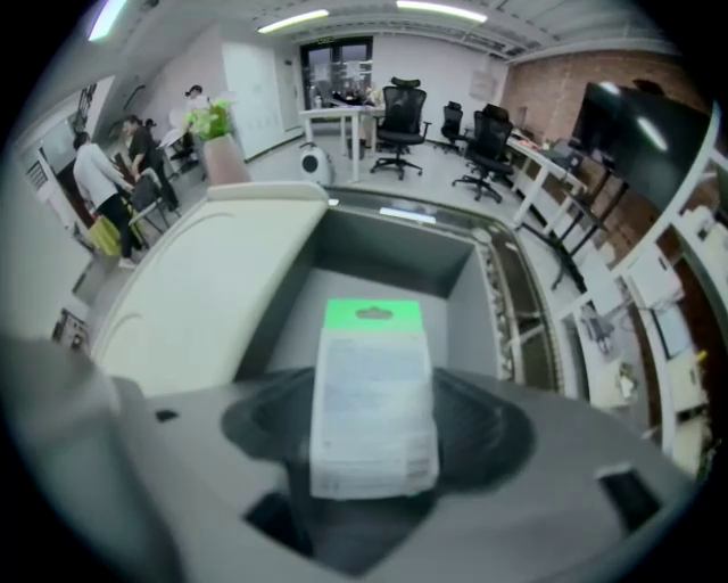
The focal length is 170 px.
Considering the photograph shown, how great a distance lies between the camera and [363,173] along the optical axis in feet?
6.62

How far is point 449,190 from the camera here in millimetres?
1835

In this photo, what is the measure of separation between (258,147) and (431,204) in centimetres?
439.2

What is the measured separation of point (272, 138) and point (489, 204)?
4.57 m

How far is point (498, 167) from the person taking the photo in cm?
141.3

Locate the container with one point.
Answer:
(393, 254)

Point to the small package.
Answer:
(372, 387)

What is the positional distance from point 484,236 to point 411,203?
13.1 cm

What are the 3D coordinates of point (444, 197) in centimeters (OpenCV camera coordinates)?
(86.2, -100.3, 171.4)

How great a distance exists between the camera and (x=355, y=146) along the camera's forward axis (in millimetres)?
1386

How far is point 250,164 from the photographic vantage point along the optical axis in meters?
2.54

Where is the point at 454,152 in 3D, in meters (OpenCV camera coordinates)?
(2.096, -3.258, 3.248)

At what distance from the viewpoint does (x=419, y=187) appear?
5.996 feet

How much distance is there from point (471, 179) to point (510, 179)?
140.1 centimetres

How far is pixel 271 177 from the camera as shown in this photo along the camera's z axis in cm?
204.6

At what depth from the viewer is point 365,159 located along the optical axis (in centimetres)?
236.3
